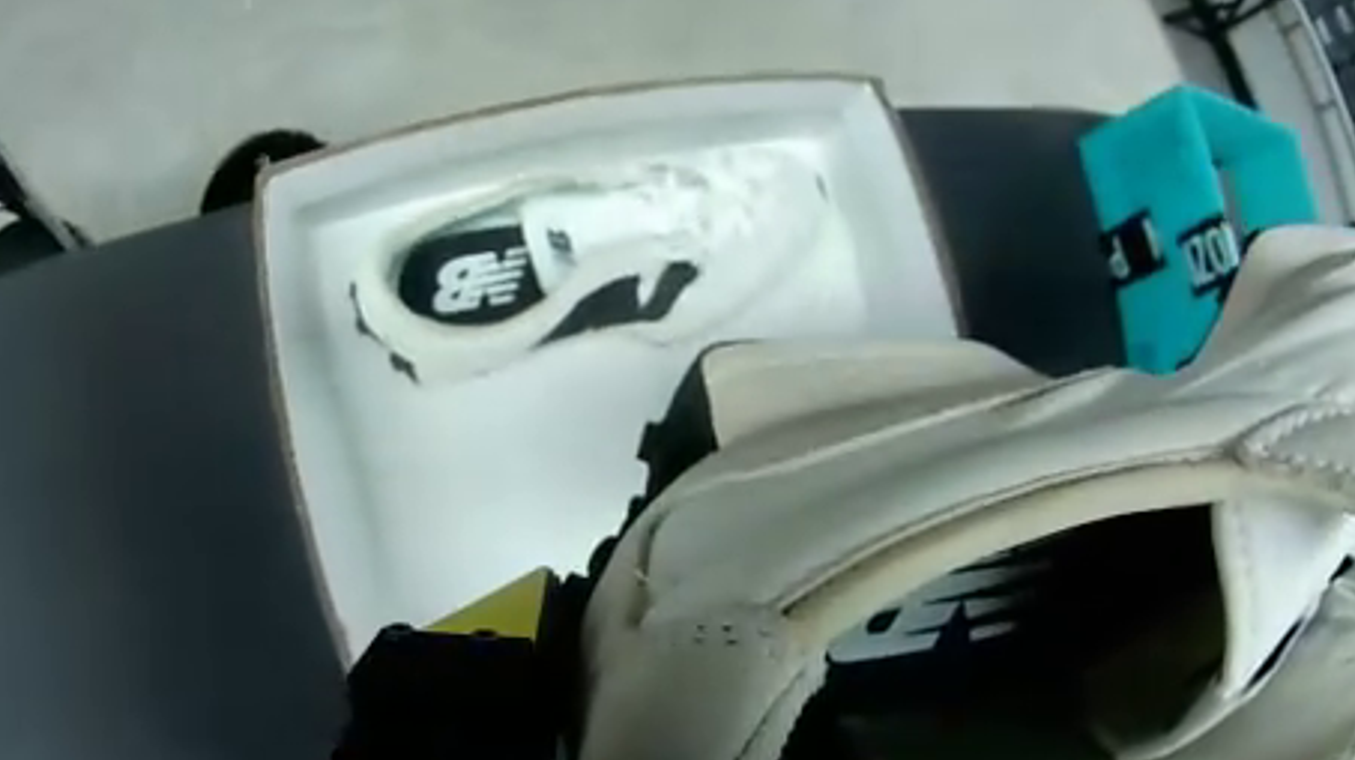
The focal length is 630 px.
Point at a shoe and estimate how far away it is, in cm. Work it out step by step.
Position in the image: (650, 252)
Opposite edges: (577, 179), (603, 329)
Apparent size = sqrt((603 - 577)^2 + (329 - 179)^2) = 152 px
Real size: about 8.2 cm
Distance = focal length * real size / apparent size = 630 * 8.2 / 152 = 34.0 cm
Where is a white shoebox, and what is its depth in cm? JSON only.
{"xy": [438, 492], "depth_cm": 37.2}
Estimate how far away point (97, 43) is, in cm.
113.4
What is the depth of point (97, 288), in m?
0.361
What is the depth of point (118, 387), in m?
0.355
